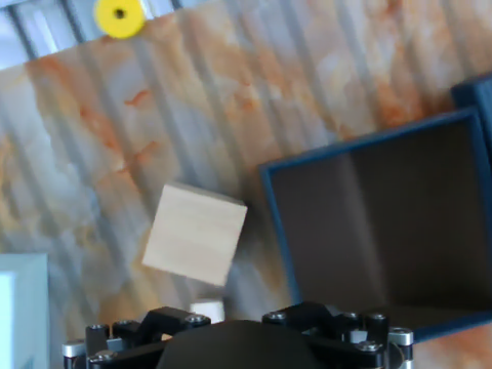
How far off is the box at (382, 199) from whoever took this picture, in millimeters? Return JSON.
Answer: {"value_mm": 381}
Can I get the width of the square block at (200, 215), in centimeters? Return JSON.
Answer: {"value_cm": 6.2}
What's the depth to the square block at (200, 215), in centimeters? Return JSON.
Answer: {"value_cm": 33.0}
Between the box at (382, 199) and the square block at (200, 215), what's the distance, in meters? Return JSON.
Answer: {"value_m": 0.155}
